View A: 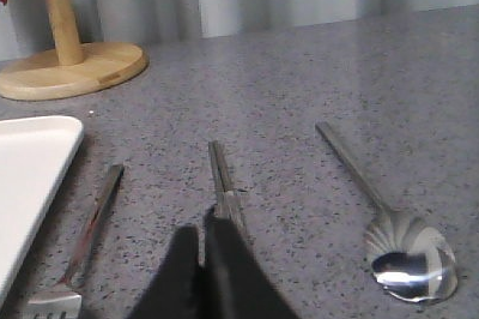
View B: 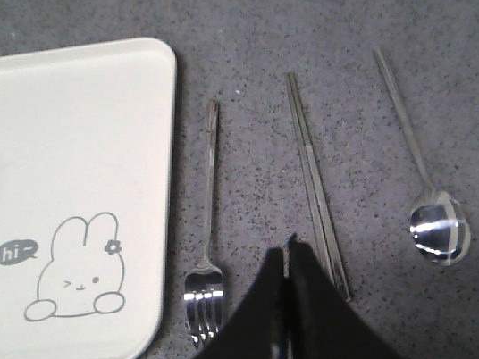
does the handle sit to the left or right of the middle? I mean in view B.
Right
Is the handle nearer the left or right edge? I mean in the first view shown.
Left
